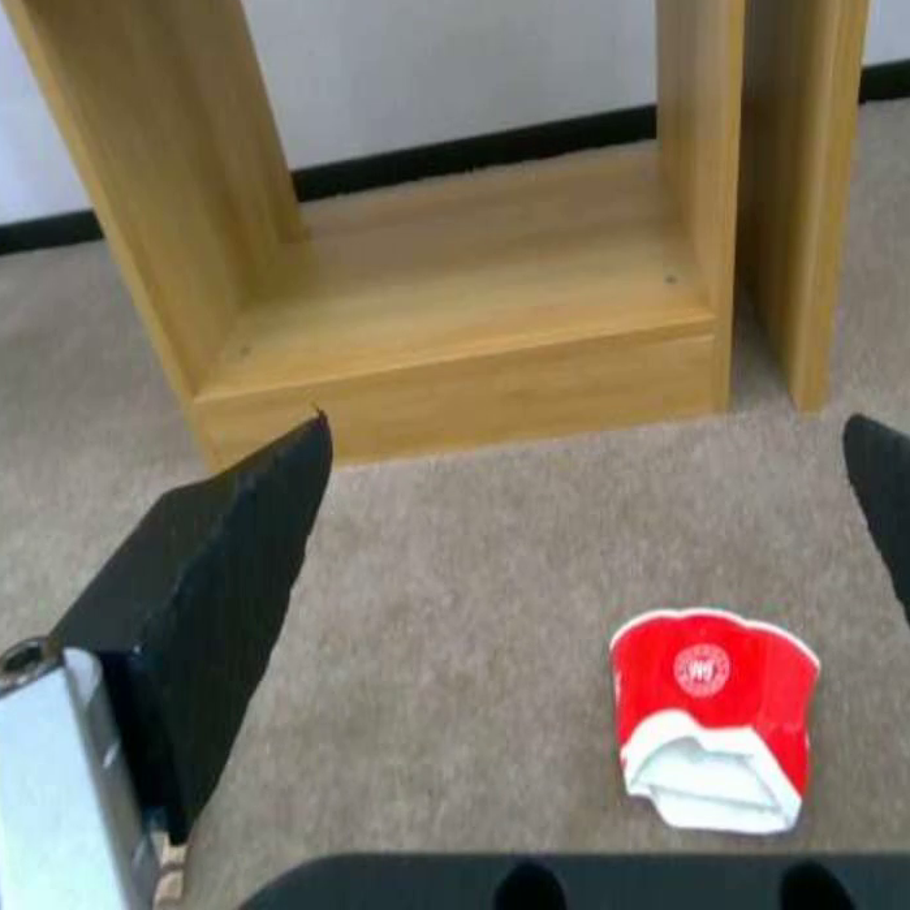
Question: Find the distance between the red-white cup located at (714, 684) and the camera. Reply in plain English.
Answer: The red-white cup located at (714, 684) lies at roughly 16.9 in from the camera.

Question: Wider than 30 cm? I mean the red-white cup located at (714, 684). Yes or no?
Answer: no

